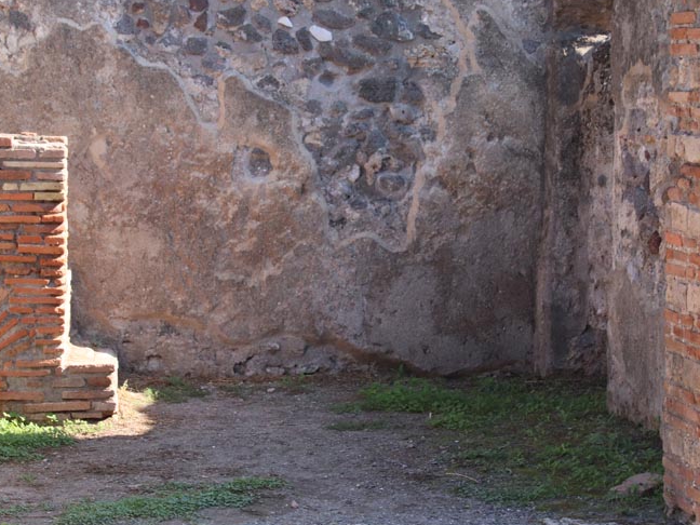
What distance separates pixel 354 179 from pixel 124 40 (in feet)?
5.03

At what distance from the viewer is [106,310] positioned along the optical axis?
710 centimetres

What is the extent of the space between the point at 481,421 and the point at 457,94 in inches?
79.3

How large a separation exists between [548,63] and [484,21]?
45cm

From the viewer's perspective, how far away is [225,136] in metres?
7.06

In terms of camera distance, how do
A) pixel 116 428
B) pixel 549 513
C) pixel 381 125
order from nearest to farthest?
pixel 549 513, pixel 116 428, pixel 381 125

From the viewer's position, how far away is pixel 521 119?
7294 millimetres

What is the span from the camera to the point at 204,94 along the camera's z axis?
7.02 m

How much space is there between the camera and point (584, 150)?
708 centimetres

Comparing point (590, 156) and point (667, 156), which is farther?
point (590, 156)

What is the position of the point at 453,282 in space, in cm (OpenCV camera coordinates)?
(61, 12, 734)

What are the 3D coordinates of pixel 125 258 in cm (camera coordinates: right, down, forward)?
(-128, -2, 707)

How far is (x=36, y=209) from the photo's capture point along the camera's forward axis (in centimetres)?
594

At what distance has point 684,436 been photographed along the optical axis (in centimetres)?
443

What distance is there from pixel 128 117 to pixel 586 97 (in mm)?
2600

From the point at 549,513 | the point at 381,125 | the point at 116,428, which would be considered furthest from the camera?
the point at 381,125

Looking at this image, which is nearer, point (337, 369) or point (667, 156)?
point (667, 156)

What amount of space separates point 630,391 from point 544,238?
1.59 meters

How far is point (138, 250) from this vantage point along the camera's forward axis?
7.07 meters

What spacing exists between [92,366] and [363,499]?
1.75 meters

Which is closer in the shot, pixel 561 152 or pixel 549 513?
pixel 549 513

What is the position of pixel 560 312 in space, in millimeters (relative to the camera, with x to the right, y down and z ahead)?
(1229, 293, 7285)

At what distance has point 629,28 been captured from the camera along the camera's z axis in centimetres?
581
